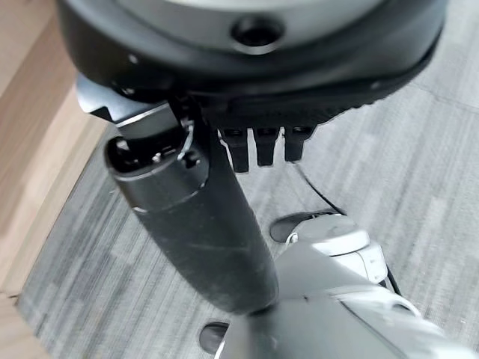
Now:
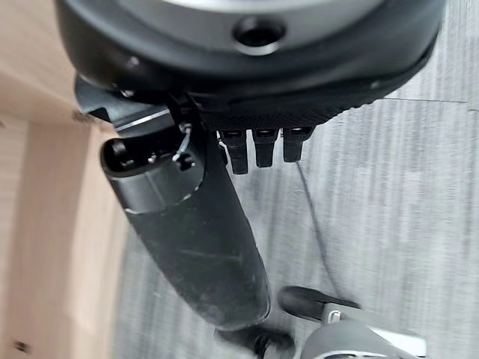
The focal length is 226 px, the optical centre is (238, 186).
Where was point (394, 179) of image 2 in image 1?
[374, 138]
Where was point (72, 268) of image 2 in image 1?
[51, 123]
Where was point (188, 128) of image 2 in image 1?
on the gripper
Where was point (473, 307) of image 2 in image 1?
[404, 264]
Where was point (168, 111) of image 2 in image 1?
on the gripper
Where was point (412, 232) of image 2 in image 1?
[372, 187]
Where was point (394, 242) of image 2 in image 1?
[355, 191]
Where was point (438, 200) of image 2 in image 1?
[404, 167]
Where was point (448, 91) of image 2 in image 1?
[445, 78]
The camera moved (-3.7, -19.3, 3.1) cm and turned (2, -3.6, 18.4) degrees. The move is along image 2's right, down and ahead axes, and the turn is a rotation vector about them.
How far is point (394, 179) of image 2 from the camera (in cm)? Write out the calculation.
In image 1: (374, 138)
Lens distortion: small
Corrected for the turn = (374, 138) rotated by (-2, 3.6, -18.4) degrees = (370, 101)
Parallax in y = 101 - 179 = -78 px
Pixels from centre = 101 - 186 = -85 px
Depth = (focal length * move down - pixels from centre * move ahead) / parallax = (226 * (-19.3) - (-85) * 3.1) / (-78) = (-4361.8 - (-263.5)) / (-78) = -4098.3 / (-78) = 52.5 cm
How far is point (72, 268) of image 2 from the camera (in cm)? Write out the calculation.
In image 1: (51, 123)
Lens distortion: small
Corrected for the turn = (51, 123) rotated by (-2, 3.6, -18.4) degrees = (66, 191)
Parallax in y = 191 - 268 = -77 px
Pixels from centre = 191 - 186 = 5 px
Depth = (focal length * move down - pixels from centre * move ahead) / parallax = (226 * (-19.3) - 5 * 3.1) / (-77) = (-4361.8 - 15.5) / (-77) = -4377.3 / (-77) = 56.8 cm
